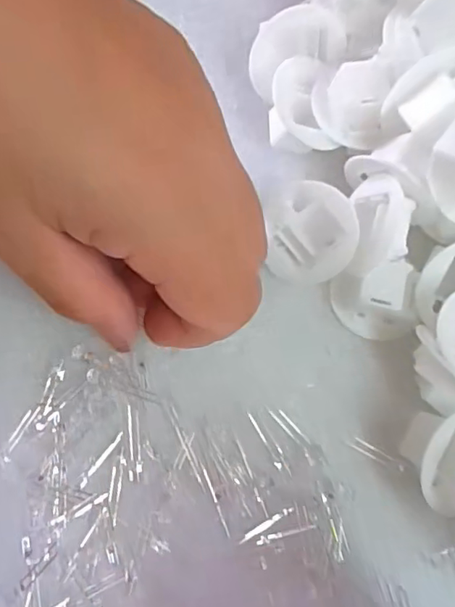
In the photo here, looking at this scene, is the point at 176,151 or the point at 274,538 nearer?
the point at 176,151

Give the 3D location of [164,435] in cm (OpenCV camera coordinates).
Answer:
(-2.1, 4.3, 17.4)

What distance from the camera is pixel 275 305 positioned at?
0.633ft

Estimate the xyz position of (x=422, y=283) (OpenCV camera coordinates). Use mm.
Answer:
(63, -6, 191)

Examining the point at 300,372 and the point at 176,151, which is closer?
the point at 176,151

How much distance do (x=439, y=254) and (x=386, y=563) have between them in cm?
10.1

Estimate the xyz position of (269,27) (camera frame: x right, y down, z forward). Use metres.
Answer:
(0.013, -0.091, 0.192)

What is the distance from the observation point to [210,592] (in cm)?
16.6

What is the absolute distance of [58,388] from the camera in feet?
0.564

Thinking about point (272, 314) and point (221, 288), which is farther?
point (272, 314)

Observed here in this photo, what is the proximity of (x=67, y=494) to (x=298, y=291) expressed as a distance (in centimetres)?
10.3

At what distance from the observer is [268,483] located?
17.6cm

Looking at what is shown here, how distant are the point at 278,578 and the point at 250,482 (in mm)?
30

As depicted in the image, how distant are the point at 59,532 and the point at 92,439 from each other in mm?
30

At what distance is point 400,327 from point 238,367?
2.28 inches

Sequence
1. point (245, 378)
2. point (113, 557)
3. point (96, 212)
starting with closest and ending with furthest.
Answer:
point (96, 212), point (113, 557), point (245, 378)

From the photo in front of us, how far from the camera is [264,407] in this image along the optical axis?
0.184 m

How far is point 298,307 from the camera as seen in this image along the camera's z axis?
195 mm

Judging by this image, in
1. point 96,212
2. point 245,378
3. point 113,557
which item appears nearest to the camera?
point 96,212

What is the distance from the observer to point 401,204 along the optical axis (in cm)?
18.2

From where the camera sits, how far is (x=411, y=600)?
17.7cm

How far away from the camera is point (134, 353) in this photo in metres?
0.178

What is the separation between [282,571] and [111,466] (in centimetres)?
6.3
